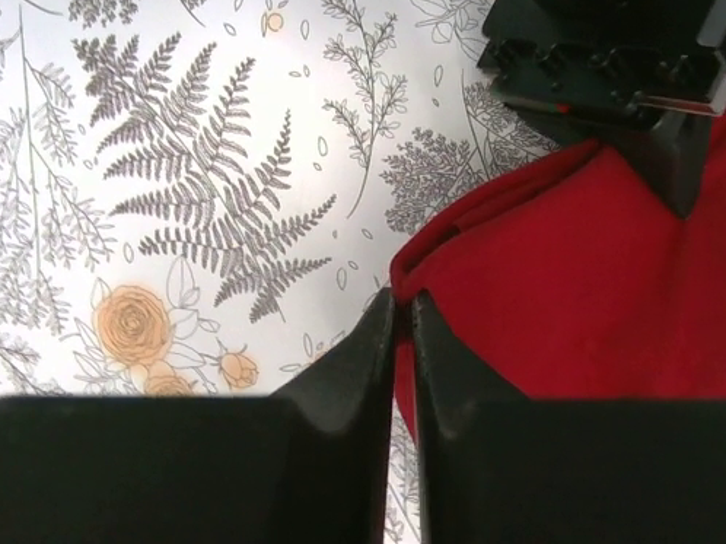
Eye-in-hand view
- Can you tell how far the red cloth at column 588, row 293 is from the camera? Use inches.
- 8.3 inches
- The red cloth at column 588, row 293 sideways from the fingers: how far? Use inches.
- 2.6 inches right
